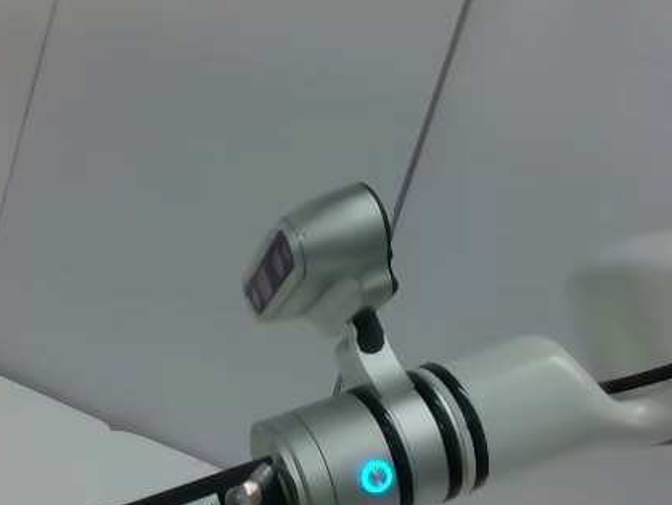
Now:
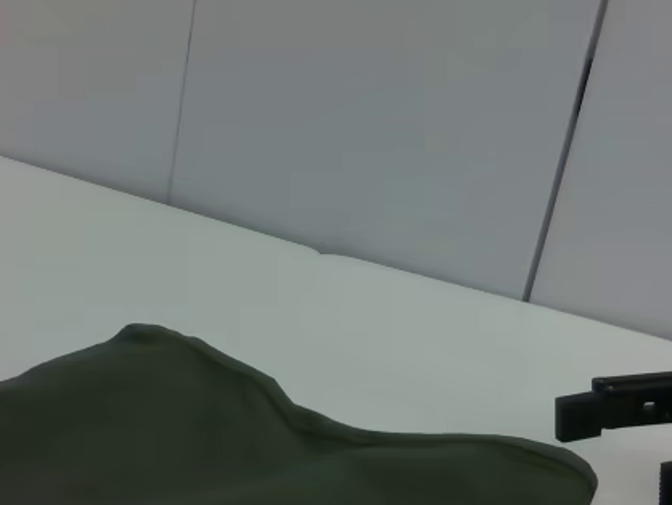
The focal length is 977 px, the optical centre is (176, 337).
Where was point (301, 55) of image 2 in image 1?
[113, 233]
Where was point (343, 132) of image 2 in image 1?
[146, 312]
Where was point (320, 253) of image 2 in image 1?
[112, 426]
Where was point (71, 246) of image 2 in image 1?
out of view
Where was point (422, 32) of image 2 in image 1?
[228, 233]
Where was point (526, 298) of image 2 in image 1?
hidden
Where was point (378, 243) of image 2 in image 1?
[169, 425]
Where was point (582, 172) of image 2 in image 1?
hidden
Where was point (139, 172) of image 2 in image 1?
out of view
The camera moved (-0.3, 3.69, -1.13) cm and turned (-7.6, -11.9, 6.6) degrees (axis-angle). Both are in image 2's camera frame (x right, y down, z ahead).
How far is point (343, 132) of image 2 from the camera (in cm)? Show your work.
Match in image 1: (146, 312)
Lens distortion: small
With the camera's turn undone = (146, 312) rotated by (7.6, 11.9, -6.6) degrees = (341, 171)
Parallax in y = 171 - 132 = 39 px
Pixels from centre = 171 - 337 = -166 px
Depth = (focal length × move down - pixels from centre × move ahead) / parallax = (977 × 3.69 - (-166) × (-1.13)) / 39 = (3605.13 - 187.58) / 39 = 3417.55 / 39 = 87.6 cm
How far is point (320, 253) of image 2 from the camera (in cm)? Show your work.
Match in image 1: (112, 426)
Lens distortion: small
With the camera's turn undone = (112, 426) rotated by (7.6, 11.9, -6.6) degrees = (319, 291)
Parallax in y = 291 - 253 = 38 px
Pixels from centre = 291 - 337 = -46 px
Depth = (focal length × move down - pixels from centre × move ahead) / parallax = (977 × 3.69 - (-46) × (-1.13)) / 38 = (3605.13 - 51.98) / 38 = 3553.15 / 38 = 93.5 cm
